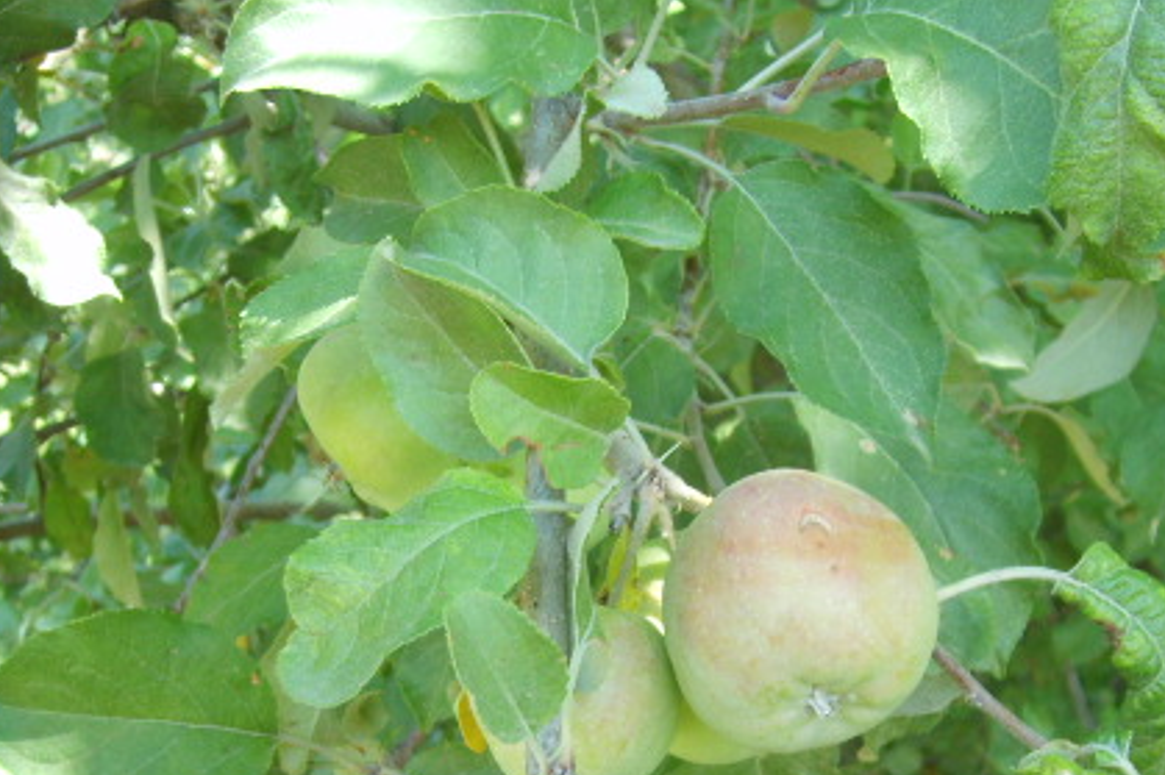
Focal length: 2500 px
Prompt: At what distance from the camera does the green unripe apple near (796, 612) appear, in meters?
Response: Around 0.534 meters.

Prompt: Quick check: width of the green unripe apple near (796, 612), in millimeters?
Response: Close to 61 millimeters.

